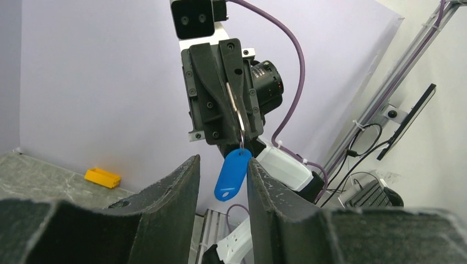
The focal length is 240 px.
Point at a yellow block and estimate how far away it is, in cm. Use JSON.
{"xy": [101, 177], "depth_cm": 82.3}
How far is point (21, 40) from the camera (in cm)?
68.3
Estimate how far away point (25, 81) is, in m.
0.734
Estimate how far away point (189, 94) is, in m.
0.243
